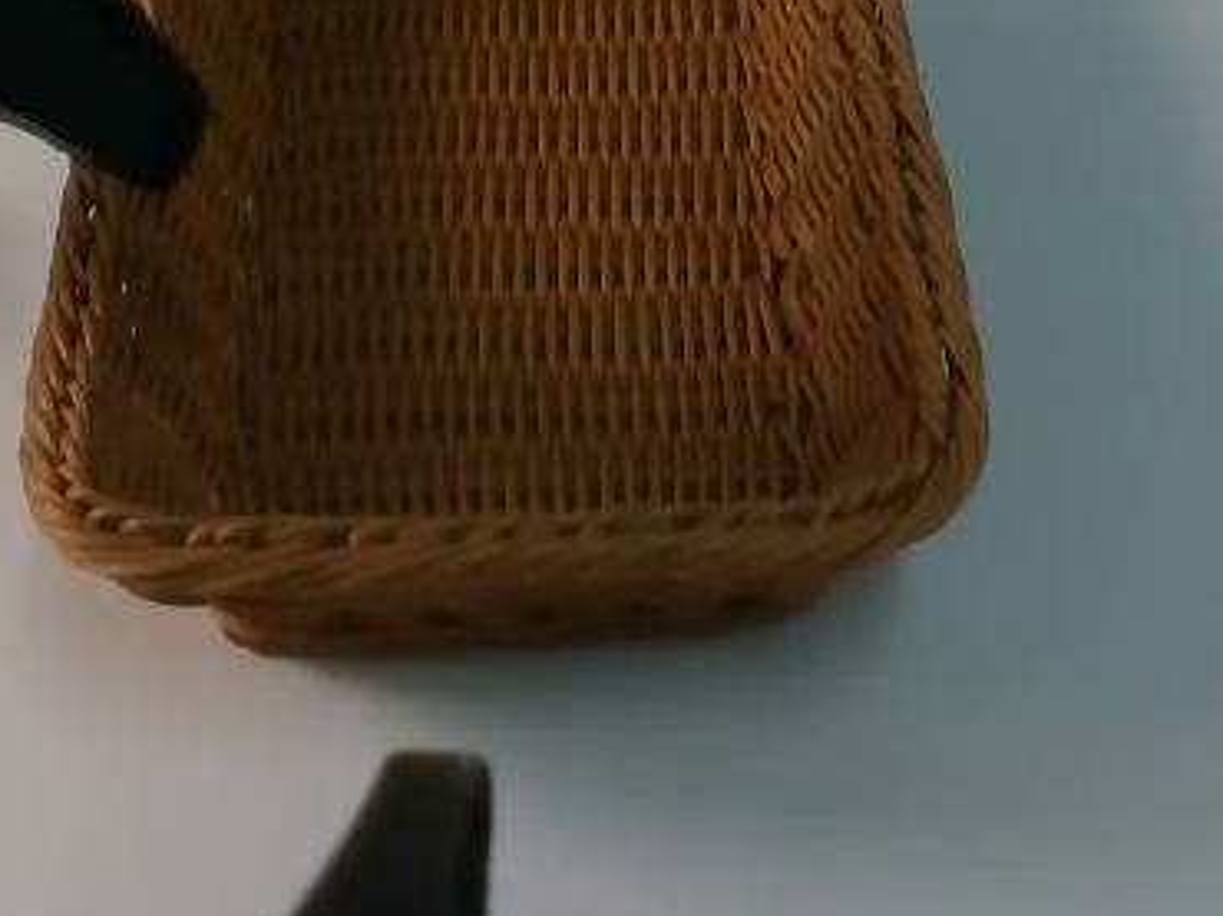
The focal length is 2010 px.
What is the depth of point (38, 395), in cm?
41.8
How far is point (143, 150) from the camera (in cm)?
39.3
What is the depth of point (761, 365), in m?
0.50
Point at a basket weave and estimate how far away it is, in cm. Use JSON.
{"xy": [540, 315], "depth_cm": 51.2}
